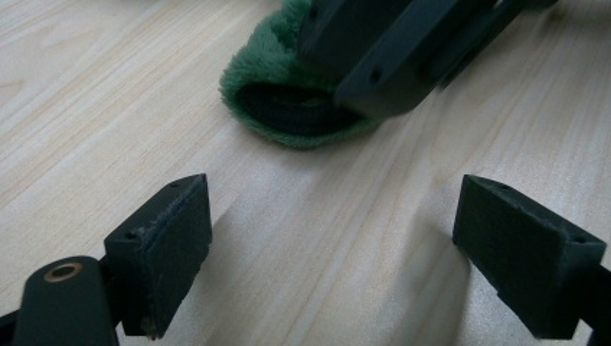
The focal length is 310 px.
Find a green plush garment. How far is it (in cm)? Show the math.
Pixel: (277, 94)
Endpoints: (255, 31), (320, 144)
Span in the image = √((320 − 255)² + (144 − 31)²) = 130 px
True span ≈ 4.5 cm
Distance from the camera = focal length × true span / span in the image = 310 × 4.5 / 130 = 10.7 cm
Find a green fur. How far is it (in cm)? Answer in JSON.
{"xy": [264, 62], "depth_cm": 9.8}
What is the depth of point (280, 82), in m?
0.101
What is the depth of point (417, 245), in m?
0.103
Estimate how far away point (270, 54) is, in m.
0.100
